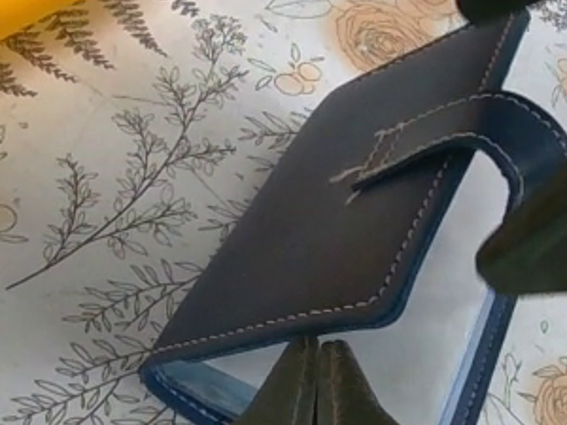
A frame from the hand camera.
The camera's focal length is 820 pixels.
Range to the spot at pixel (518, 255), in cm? around 12.7cm
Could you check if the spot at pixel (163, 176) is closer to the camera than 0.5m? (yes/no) yes
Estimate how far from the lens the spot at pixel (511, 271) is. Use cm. around 13.0cm
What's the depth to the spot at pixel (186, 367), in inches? around 7.3in
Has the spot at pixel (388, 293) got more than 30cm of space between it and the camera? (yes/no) no
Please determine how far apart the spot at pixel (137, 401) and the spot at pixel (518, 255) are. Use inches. around 4.0in
